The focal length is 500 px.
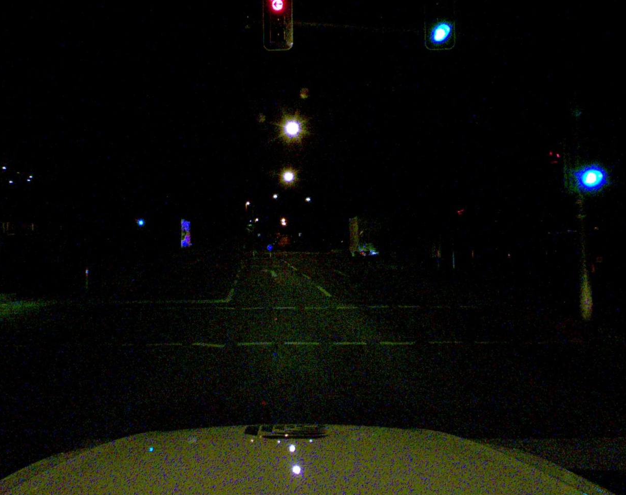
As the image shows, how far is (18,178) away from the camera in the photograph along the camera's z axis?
11185 millimetres

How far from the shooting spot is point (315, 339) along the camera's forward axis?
7.71m

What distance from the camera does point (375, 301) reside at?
488 inches

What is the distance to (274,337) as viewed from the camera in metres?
7.87

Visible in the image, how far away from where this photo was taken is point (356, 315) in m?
10.1

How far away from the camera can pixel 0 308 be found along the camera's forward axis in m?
10.4

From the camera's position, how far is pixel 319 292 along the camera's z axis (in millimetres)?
14539

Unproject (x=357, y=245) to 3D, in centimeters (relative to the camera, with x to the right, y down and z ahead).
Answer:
(294, -9, 3301)

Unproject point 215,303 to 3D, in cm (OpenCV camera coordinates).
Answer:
(-236, 135, 1212)

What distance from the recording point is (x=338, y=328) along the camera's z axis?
28.6 feet

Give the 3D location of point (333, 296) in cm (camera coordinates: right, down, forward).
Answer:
(55, 129, 1329)

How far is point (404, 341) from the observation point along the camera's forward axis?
24.9 feet

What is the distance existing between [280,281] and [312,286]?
2188 millimetres

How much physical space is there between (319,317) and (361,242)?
2230 cm
